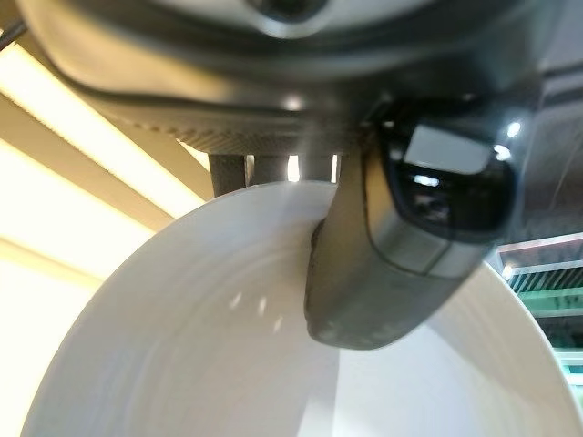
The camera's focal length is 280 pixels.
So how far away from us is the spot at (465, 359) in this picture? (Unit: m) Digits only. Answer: 0.119
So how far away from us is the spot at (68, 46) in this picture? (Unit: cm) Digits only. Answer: 4.8
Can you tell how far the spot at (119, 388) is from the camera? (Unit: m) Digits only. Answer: 0.081
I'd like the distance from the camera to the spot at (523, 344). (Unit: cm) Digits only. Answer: 11.5
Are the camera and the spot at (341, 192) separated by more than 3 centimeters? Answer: yes
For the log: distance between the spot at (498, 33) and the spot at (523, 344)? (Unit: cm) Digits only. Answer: 12.0
